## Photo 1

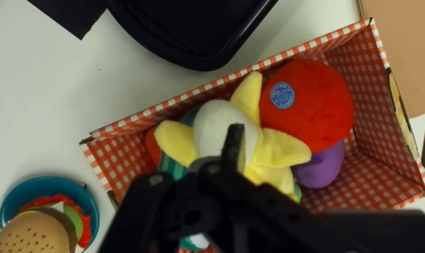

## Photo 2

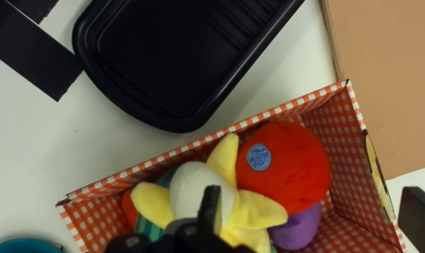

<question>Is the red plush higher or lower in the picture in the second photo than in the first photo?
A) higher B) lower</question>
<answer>B)</answer>
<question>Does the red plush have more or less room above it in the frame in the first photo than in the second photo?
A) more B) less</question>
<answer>B)</answer>
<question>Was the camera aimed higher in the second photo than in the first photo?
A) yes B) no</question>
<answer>A)</answer>
